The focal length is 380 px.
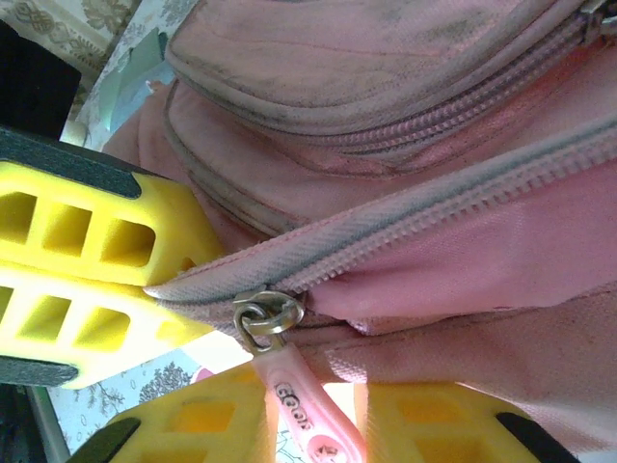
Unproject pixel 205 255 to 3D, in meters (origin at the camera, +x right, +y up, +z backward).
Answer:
(-0.027, -0.006, -0.095)

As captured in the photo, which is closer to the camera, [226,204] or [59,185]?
[59,185]

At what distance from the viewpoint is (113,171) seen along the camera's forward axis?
8.1 cm

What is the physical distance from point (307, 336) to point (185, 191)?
0.162ft

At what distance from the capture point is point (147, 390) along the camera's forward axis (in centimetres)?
25.9

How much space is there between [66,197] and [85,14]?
63.9 centimetres

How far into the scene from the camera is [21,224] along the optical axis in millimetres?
80

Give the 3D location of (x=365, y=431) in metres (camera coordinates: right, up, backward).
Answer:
(0.010, -0.036, -0.068)

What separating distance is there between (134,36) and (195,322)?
0.546m

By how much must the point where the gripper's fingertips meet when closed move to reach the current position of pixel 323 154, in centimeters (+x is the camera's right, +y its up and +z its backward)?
(0.2, 5.6, -0.5)

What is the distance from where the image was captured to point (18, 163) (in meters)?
0.074

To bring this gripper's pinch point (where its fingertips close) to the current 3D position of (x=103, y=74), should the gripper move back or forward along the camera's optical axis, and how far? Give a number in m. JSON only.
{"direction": "forward", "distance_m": 0.428}

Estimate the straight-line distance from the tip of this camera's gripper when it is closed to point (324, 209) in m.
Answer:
0.041

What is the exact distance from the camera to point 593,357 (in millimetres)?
69

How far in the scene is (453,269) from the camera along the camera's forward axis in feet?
0.221

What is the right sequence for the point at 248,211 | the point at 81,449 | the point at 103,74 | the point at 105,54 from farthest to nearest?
1. the point at 105,54
2. the point at 103,74
3. the point at 248,211
4. the point at 81,449

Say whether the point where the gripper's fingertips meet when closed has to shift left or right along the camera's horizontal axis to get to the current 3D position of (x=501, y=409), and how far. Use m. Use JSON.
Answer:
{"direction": "right", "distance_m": 0.031}

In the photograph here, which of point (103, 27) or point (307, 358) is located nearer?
point (307, 358)

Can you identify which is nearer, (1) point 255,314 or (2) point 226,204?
(1) point 255,314

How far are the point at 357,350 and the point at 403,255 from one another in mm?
24

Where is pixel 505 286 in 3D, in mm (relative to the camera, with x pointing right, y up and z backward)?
(35, -10, -67)

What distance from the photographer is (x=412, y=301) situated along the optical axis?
70 mm

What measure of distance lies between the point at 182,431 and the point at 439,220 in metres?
0.055

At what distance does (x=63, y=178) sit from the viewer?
0.252 feet

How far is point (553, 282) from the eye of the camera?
0.066 m

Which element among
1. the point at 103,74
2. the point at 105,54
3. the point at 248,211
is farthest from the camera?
the point at 105,54
